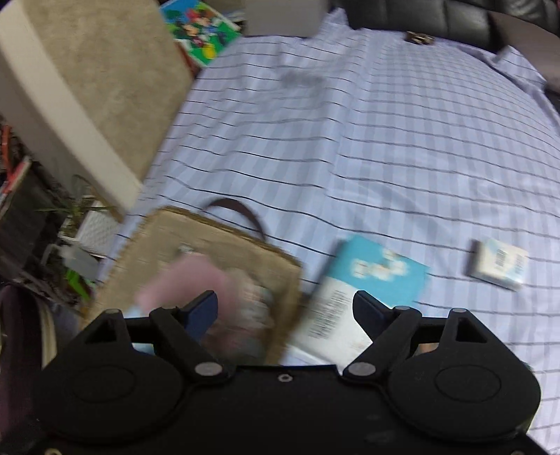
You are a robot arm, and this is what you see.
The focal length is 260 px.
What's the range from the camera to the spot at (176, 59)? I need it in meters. From where the picture was taken, the spot at (176, 59) is about 0.537 meters away.
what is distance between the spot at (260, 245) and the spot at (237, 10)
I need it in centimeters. Between the spot at (260, 245) and the spot at (237, 10), the distance is 109.4 centimeters.
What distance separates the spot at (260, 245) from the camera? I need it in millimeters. The spot at (260, 245) sits 258 millimeters from the camera.
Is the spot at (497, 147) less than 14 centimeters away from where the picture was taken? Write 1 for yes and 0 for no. 0
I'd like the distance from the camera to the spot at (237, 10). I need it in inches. Along the camera's viewing axis, the spot at (237, 10) is 31.3 inches out.
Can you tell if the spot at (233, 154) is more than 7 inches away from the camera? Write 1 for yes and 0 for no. 1
